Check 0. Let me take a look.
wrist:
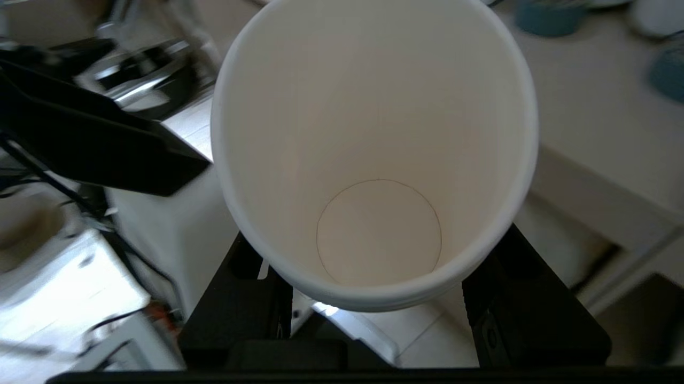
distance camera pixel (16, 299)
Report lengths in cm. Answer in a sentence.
The distance from the camera to pixel (16, 299) is 162.5 centimetres.

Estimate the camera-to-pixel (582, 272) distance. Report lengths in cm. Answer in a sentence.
The depth of pixel (582, 272) is 67.7 centimetres.

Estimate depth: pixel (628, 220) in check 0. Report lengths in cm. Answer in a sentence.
The depth of pixel (628, 220) in check 0 is 43.0 centimetres.

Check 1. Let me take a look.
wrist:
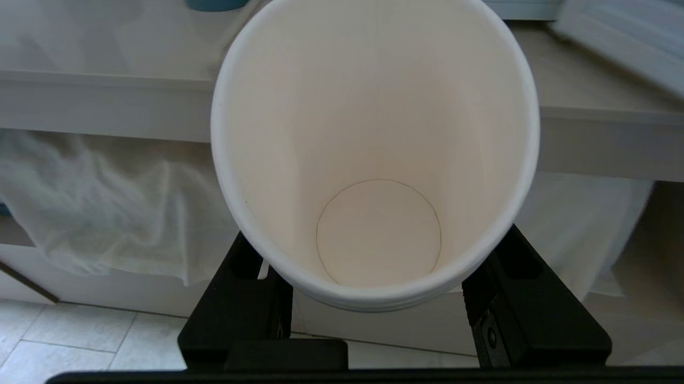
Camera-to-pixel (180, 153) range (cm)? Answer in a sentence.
From the viewpoint of this photo, pixel (180, 153) is 71.0 centimetres away.

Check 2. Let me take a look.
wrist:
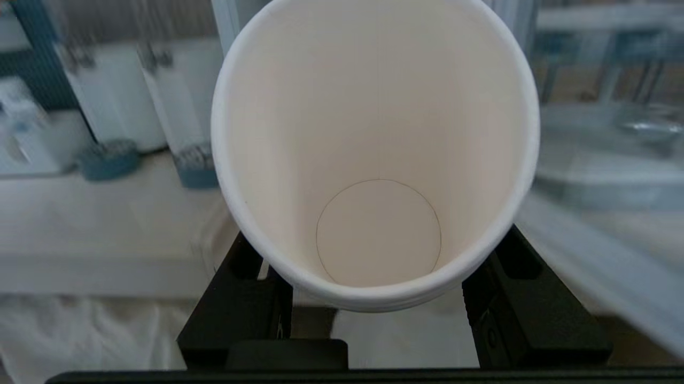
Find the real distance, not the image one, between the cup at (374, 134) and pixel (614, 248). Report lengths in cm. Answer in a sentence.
Pixel (614, 248) lies at a distance from the cup at (374, 134) of about 47.7 centimetres.

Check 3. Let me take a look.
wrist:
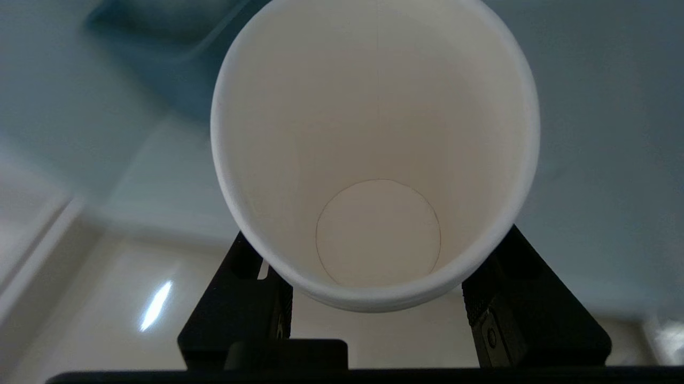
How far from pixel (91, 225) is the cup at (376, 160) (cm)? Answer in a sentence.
The distance separating the cup at (376, 160) and pixel (91, 225) is roughly 24.5 centimetres.

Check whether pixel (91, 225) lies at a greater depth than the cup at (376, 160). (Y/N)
Y

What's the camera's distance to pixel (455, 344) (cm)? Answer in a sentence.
Seen from the camera, pixel (455, 344) lies at a depth of 20.3 centimetres.

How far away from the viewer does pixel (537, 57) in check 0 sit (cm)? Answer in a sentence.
The camera is separated from pixel (537, 57) in check 0 by 58.9 centimetres.

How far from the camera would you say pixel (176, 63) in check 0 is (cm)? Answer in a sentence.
Measured from the camera, pixel (176, 63) in check 0 is 225.9 centimetres away.

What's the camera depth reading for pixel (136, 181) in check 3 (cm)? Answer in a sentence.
Looking through the camera, pixel (136, 181) in check 3 is about 24.4 centimetres away.

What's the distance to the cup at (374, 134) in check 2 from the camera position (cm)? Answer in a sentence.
The cup at (374, 134) in check 2 appears at a camera distance of 14.2 centimetres.

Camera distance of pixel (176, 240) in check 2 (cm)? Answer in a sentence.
From the lens, pixel (176, 240) in check 2 is about 53.5 centimetres away.

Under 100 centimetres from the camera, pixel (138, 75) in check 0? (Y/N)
N

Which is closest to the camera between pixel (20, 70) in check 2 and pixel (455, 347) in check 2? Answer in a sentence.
For pixel (20, 70) in check 2 versus pixel (455, 347) in check 2, closer to the camera is pixel (455, 347) in check 2.

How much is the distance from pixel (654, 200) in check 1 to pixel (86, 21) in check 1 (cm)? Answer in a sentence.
The distance from pixel (654, 200) in check 1 to pixel (86, 21) in check 1 is 117.1 centimetres.

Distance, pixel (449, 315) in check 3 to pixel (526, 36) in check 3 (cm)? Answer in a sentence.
The 3D distance between pixel (449, 315) in check 3 and pixel (526, 36) in check 3 comes to 19.5 centimetres.

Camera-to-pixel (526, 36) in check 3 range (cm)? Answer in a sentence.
Pixel (526, 36) in check 3 lies at roughly 24.0 centimetres from the camera.

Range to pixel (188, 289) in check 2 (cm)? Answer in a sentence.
Pixel (188, 289) in check 2 sits 54.9 centimetres from the camera.

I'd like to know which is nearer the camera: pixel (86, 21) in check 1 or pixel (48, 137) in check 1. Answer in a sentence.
Checking pixel (86, 21) in check 1 against pixel (48, 137) in check 1, the one with less depth is pixel (86, 21) in check 1.

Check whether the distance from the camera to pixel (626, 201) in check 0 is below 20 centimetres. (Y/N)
N

